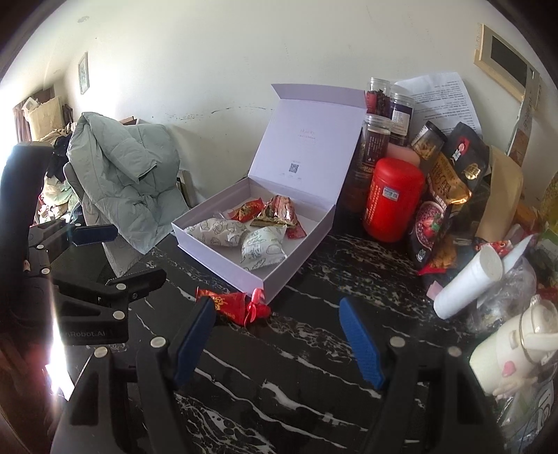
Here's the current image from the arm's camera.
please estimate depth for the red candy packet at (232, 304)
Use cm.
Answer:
29.2 centimetres.
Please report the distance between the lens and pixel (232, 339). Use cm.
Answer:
26.7 centimetres.
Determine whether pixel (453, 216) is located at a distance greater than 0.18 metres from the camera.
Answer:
Yes.
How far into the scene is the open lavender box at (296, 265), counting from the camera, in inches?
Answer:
13.7 inches.
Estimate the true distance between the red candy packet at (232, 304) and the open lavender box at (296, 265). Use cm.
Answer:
12.1 centimetres.
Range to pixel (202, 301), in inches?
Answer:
4.2 inches.
